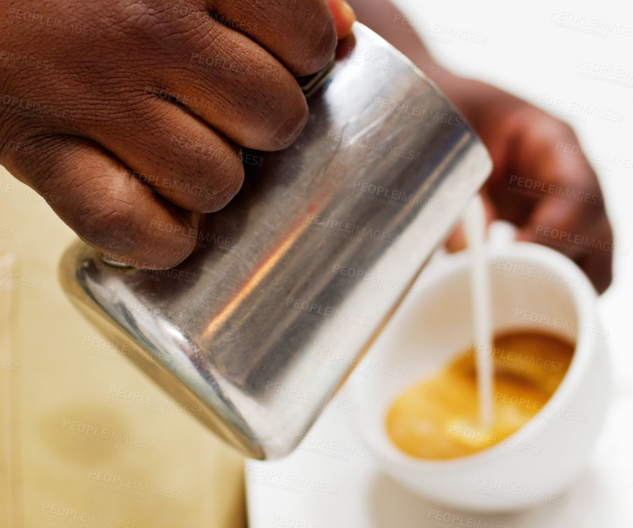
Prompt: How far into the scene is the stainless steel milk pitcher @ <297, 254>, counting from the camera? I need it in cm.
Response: 20.9 centimeters

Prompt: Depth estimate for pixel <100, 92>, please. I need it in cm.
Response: 18.7 centimeters

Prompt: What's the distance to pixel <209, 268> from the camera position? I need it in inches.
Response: 8.1 inches

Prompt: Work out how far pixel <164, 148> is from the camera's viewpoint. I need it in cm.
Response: 19.1 centimeters

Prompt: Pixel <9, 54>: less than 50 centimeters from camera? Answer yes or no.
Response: yes

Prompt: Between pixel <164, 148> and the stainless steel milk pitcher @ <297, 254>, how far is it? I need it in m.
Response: 0.040 meters

